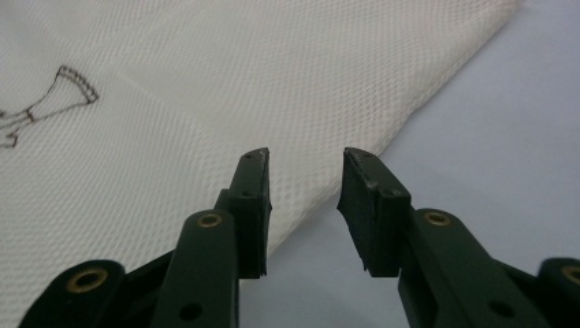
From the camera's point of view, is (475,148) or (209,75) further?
(209,75)

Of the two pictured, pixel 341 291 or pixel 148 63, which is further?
pixel 148 63

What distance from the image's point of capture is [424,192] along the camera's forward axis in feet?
0.52

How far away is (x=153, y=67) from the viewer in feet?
0.78

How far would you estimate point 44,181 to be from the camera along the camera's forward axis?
198 mm

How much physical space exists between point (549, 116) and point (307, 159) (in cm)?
13.9

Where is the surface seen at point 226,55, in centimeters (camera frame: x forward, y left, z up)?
(23.1, 4.9, 8.4)

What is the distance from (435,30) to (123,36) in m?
0.26

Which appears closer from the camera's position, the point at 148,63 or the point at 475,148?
the point at 475,148

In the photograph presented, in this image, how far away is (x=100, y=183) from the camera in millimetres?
191

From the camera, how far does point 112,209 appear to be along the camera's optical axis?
179 millimetres

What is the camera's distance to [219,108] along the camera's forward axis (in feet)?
0.67

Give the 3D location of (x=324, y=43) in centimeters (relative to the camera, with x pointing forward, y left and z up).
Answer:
(22.2, -2.6, 9.0)

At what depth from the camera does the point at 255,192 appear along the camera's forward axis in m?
0.08

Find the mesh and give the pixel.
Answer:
(205, 82)

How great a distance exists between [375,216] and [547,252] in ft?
0.39

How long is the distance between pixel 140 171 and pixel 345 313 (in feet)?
0.48

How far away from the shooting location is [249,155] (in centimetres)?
10.3
